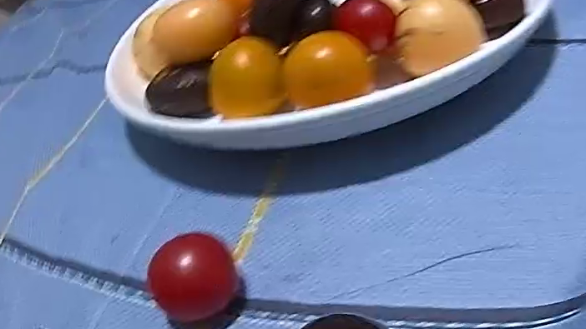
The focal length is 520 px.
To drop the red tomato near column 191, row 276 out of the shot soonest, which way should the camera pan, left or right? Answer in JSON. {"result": "right"}
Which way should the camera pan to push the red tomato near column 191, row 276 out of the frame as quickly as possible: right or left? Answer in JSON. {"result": "right"}
